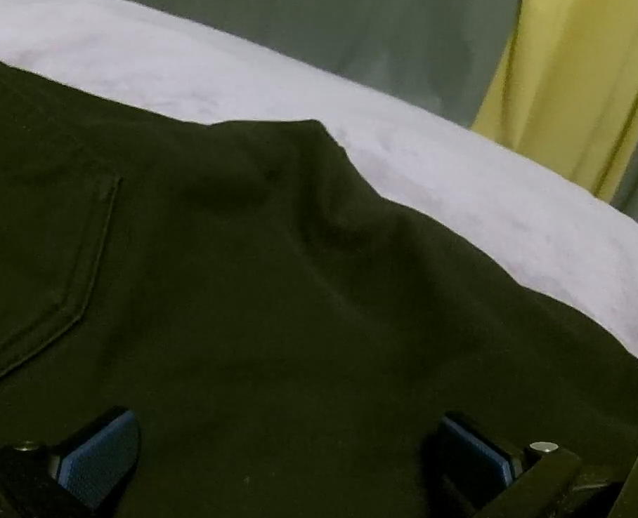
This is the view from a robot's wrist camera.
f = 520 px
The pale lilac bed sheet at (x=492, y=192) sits 35 cm from the camera.
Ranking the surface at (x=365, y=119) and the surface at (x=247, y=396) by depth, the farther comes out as the surface at (x=365, y=119).
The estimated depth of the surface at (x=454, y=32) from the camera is 90 cm.
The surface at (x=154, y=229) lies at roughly 20 cm from the camera.
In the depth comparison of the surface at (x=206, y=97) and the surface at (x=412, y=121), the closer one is the surface at (x=206, y=97).
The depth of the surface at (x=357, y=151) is 33 cm.
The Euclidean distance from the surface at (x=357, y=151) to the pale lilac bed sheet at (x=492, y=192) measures 10 cm.
